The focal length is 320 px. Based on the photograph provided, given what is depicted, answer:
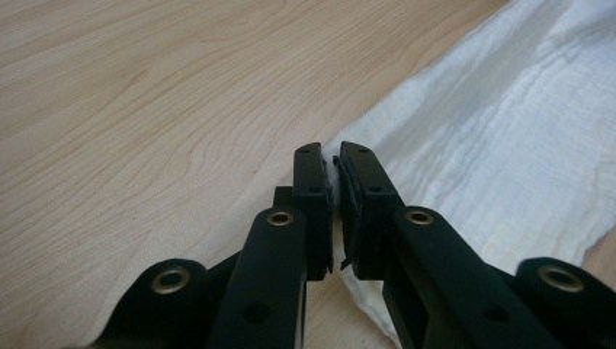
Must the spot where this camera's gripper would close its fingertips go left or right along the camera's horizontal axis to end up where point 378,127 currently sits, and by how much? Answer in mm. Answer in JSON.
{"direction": "right", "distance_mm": 28}

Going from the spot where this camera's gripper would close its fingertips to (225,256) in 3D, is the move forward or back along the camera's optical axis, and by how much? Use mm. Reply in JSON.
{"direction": "forward", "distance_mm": 41}

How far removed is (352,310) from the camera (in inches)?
5.72

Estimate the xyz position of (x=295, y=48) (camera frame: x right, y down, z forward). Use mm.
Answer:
(-9, -89, 222)

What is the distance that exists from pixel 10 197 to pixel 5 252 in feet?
0.095

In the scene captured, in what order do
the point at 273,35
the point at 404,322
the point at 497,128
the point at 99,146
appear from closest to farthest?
1. the point at 404,322
2. the point at 99,146
3. the point at 497,128
4. the point at 273,35

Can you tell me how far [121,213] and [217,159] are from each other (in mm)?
55

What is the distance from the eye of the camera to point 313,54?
22.0cm

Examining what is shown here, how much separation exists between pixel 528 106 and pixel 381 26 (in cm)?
11.7

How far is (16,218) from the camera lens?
0.154 meters

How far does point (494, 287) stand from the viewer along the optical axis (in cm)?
5.4

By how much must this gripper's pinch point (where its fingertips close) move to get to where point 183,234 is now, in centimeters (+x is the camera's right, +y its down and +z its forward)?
(-7.2, 2.8, 4.5)

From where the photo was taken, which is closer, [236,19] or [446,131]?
[446,131]

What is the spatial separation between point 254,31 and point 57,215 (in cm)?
16.8

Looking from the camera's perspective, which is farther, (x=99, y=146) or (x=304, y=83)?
(x=304, y=83)

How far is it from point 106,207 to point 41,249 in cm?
3.2

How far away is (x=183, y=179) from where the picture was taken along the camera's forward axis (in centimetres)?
17.0

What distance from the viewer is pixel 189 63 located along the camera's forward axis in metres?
0.209

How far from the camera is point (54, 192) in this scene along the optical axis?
161 mm

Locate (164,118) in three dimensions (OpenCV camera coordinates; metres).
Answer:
(-0.085, -0.033, 0.187)

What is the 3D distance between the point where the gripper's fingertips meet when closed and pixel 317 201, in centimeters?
2.9

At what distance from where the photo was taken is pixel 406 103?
0.590 ft

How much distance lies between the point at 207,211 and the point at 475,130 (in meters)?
0.166

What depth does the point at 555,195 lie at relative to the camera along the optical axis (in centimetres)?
18.1

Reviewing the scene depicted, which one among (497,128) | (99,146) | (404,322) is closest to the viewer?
(404,322)

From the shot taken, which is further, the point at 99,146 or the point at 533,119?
the point at 533,119

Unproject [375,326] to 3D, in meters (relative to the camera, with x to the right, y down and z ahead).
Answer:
(0.030, 0.068, 0.140)
